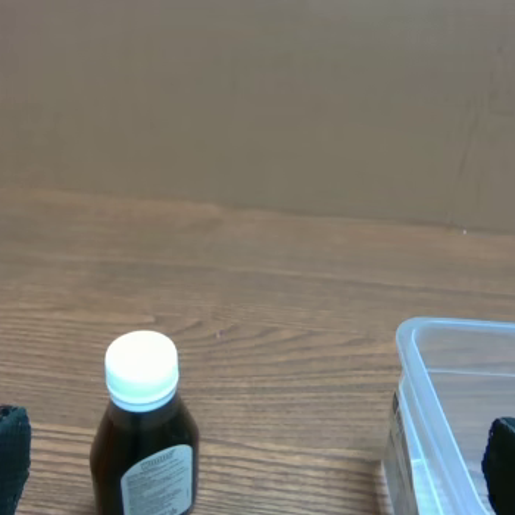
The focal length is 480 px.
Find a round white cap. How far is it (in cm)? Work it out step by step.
Location: (141, 359)
Opposite edges: (141, 331), (141, 411)
Span in the image = 411 − 331 = 80 px
Real span ≈ 3.4 cm
Depth = focal length × real span / span in the image = 480 × 3.4 / 80 = 20.4 cm
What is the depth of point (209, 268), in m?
0.479
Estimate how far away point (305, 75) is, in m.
0.533
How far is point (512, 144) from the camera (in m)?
0.562
